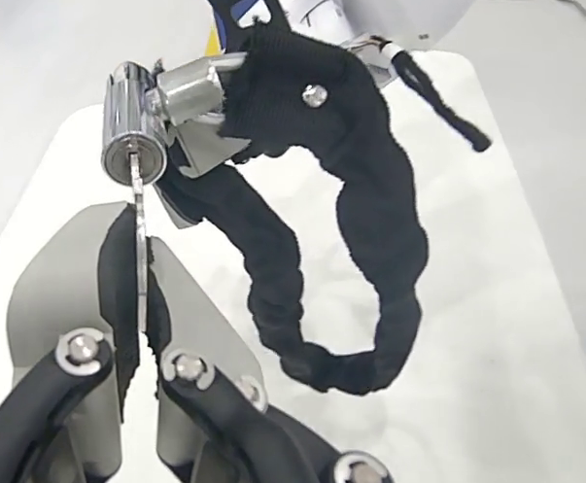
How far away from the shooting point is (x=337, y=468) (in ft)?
0.256

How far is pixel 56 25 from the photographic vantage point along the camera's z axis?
2.591 m

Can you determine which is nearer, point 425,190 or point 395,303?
point 395,303

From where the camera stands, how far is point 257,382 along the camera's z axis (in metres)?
0.092

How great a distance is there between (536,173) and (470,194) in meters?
0.984

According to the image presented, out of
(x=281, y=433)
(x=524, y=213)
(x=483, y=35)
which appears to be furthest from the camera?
(x=483, y=35)

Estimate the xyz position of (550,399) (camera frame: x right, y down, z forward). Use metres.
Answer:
(0.176, 0.111, 0.383)

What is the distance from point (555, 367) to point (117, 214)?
0.376 m

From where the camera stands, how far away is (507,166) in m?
0.536

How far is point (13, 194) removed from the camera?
1.587m

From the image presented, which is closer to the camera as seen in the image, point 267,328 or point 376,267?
point 376,267

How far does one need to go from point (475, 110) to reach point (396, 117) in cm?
8.2

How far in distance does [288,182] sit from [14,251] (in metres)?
0.351

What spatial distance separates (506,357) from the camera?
406 millimetres

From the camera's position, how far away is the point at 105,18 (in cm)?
250.8

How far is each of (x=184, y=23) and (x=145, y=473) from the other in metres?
2.326

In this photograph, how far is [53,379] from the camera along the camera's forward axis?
0.074 m

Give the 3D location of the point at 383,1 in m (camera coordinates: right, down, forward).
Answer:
(0.060, -0.163, 0.345)

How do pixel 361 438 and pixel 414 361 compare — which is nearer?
pixel 361 438

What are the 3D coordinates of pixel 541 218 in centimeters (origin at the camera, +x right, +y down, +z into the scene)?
(56.8, -5.5, 129.7)

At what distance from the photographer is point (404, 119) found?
0.605 meters

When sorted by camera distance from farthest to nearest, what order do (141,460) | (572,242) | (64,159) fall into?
(572,242) > (64,159) > (141,460)

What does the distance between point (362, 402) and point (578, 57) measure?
166.9cm
